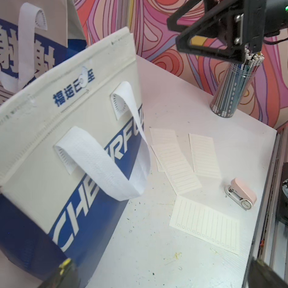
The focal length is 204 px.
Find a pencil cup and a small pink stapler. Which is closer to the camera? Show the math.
Pencil cup: at (235, 89), depth ≈ 60.4 cm
Small pink stapler: at (242, 194), depth ≈ 43.9 cm
Comparison: 43.9 < 60.4
Closer: small pink stapler
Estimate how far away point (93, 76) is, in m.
0.188
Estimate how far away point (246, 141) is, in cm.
60.8
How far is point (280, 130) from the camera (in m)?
0.751
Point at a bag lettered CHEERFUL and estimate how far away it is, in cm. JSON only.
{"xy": [57, 165], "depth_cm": 16.4}
